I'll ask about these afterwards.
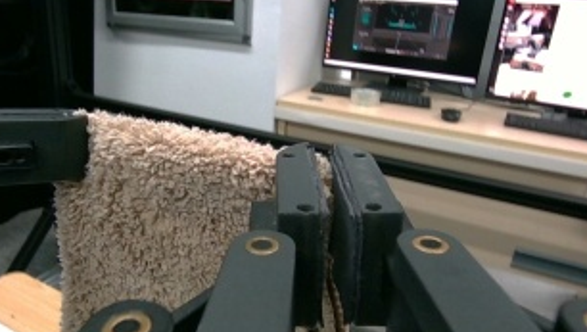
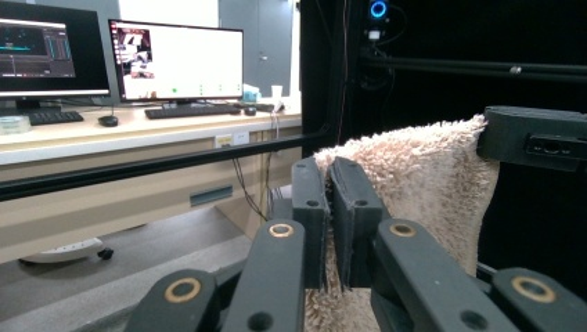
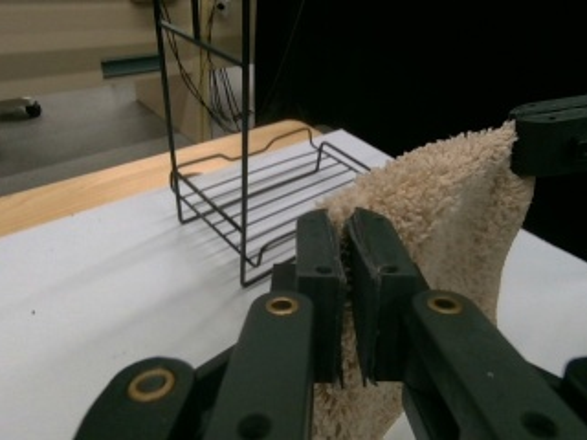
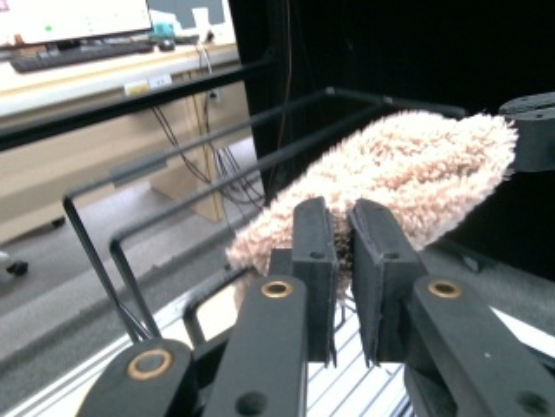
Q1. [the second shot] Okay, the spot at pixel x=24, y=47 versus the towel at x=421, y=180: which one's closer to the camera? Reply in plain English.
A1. The towel at x=421, y=180, I think.

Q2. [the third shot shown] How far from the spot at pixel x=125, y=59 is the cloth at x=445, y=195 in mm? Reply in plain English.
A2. About 1484 mm, straight-line.

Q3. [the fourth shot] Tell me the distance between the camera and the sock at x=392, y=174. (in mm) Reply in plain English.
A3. Roughly 119 mm from the viewpoint.

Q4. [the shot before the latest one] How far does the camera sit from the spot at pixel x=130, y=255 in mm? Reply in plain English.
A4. Roughly 365 mm.

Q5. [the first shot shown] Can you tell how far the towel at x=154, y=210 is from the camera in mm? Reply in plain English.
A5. 147 mm from the camera.

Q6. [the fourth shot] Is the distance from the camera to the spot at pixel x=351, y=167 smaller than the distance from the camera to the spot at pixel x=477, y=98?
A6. Yes

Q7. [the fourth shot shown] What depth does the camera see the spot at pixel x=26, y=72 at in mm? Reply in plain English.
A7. Looks like 1199 mm.

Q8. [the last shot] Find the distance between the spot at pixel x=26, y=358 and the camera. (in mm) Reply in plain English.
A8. The camera is 1195 mm from the spot at pixel x=26, y=358.

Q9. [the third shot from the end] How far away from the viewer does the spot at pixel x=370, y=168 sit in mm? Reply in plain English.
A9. Close to 121 mm.

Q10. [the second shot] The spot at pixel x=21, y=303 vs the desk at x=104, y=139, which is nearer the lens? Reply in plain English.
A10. Going with the desk at x=104, y=139.

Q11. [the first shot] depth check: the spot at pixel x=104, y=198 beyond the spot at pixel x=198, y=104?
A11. No

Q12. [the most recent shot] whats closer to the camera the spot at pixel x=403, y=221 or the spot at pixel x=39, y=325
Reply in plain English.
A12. The spot at pixel x=403, y=221 is nearer the lens.

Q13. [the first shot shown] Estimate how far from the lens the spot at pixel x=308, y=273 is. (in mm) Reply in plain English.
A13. 79 mm or so.

